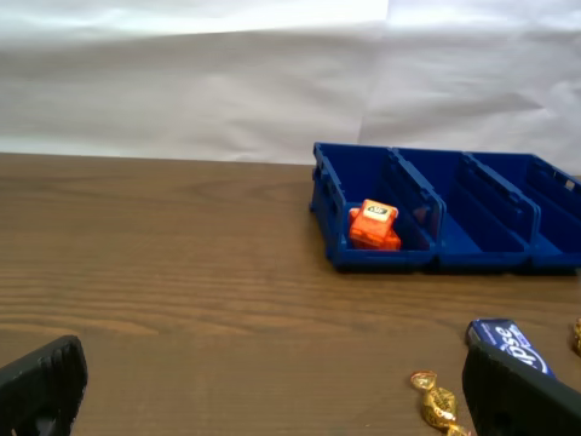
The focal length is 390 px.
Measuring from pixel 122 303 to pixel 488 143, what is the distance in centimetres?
60.4

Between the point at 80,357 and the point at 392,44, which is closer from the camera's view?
the point at 80,357

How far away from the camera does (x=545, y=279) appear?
437 millimetres

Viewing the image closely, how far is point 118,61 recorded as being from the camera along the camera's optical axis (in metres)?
0.527

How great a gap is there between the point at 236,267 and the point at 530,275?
0.319 metres

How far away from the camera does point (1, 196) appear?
45.8cm

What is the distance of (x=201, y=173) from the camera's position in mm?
571

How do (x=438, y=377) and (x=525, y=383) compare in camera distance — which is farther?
(x=438, y=377)

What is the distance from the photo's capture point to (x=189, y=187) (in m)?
0.532

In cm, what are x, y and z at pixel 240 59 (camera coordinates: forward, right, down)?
(54.3, -7.1, -22.0)

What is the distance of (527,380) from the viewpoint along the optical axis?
2.96 inches

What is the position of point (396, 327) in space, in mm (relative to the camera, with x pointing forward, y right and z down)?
(348, 92, 96)

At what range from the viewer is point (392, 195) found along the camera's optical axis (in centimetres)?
47.6

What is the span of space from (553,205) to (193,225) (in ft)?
1.420

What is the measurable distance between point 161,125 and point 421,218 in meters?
0.395

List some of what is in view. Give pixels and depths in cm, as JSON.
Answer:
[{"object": "orange candy", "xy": [374, 224], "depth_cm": 40.7}, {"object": "tray", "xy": [469, 230], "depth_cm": 49.1}]

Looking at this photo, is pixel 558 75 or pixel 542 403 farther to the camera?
pixel 558 75

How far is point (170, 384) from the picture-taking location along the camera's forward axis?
27.3cm
